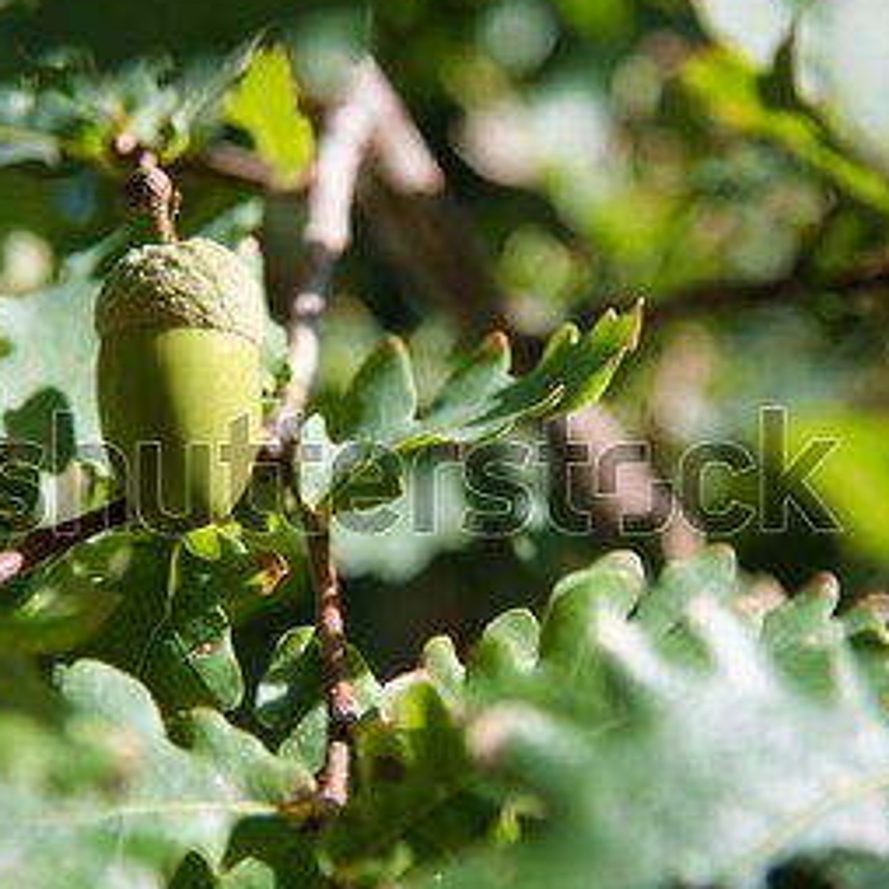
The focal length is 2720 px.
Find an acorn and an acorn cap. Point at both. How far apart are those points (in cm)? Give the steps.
Acorn: pixel (180, 379), depth ≈ 25.5 cm
Acorn cap: pixel (183, 292), depth ≈ 25.5 cm
Gap in the image plane ≈ 0.8 cm
Depth gap = 25.5 − 25.5 = 0.0 cm
Distance = √(gap in the image plane² + depth gap²) = √(0.8² + 0.0²) = 0.8 cm
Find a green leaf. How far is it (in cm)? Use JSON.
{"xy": [673, 768], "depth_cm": 21.6}
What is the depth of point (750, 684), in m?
0.223
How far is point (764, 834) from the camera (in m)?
0.218
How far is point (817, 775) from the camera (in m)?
0.224
